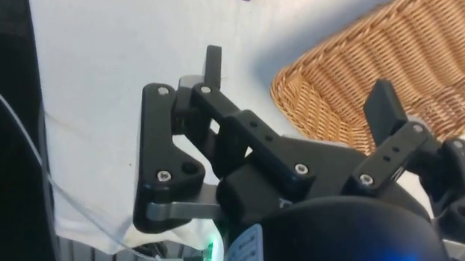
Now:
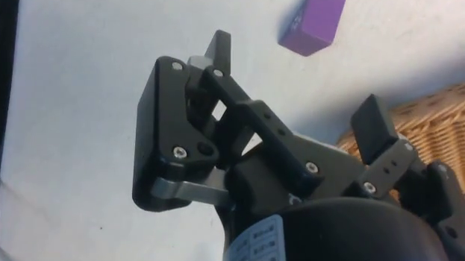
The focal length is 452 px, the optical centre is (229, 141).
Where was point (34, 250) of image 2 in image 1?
[84, 187]
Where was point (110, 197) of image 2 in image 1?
[128, 137]
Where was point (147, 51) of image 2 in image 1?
[125, 16]
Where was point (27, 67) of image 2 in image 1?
[44, 41]
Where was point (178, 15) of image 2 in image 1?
out of view
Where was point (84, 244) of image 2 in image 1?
[119, 178]
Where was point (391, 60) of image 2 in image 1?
out of view
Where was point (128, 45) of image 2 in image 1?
[110, 13]
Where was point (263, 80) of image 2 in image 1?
[221, 26]
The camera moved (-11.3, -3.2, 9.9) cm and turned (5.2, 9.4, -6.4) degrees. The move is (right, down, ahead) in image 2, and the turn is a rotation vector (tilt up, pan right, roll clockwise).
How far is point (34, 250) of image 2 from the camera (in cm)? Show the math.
In image 1: (84, 187)
Lens distortion: small
Without the rotation = (84, 187) rotated by (-5.2, -9.4, 6.4) degrees = (-13, 211)
Disparity in x = -13 − 34 = -47 px
Pixels from centre = -13 − 229 = -242 px
Depth = (focal length × move right − pixels from centre × move ahead) ÷ disparity = (452 × (-11.3) − (-242) × 9.9) ÷ (-47) = (-5107.6 − (-2395.8)) ÷ (-47) = -2711.8 ÷ (-47) = 57.7 cm
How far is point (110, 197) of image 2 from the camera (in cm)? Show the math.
In image 1: (128, 137)
Lens distortion: small
Without the rotation = (128, 137) rotated by (-5.2, -9.4, 6.4) degrees = (45, 163)
Disparity in x = 45 − 110 = -65 px
Pixels from centre = 45 − 229 = -184 px
Depth = (focal length × move right − pixels from centre × move ahead) ÷ disparity = (452 × (-11.3) − (-184) × 9.9) ÷ (-65) = (-5107.6 − (-1821.6)) ÷ (-65) = -3286 ÷ (-65) = 50.6 cm
